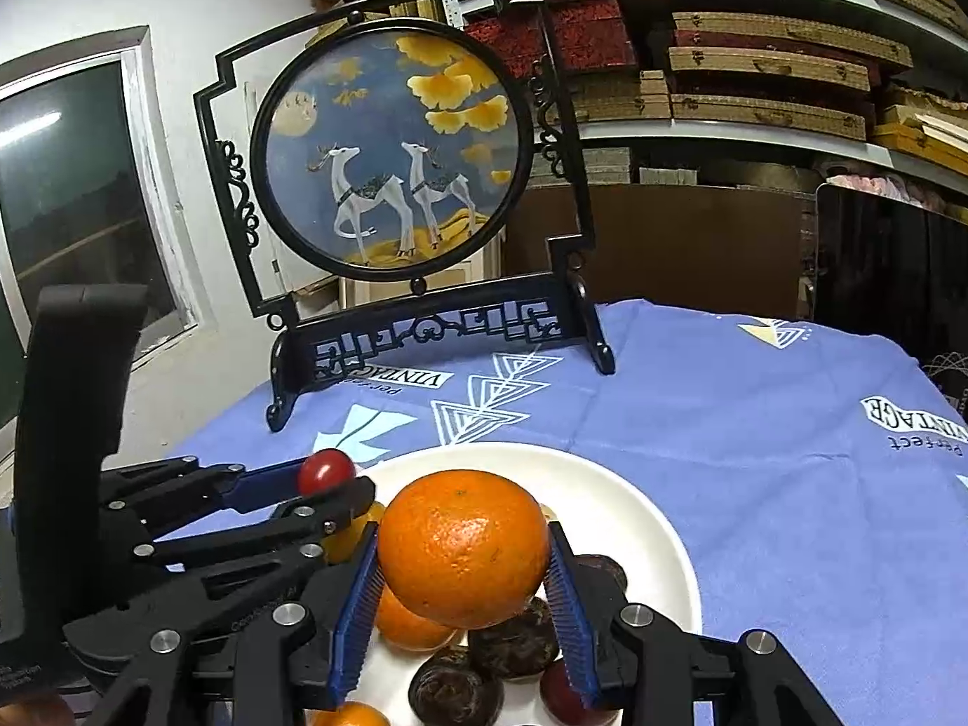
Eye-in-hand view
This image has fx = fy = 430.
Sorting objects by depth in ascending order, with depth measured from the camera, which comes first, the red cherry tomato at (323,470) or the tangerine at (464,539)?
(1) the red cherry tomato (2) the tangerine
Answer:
2
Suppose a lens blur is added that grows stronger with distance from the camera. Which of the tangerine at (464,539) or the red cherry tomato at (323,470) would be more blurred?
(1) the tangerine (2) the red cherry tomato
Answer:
2
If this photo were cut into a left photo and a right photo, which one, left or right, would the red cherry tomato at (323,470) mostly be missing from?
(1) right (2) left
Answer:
1
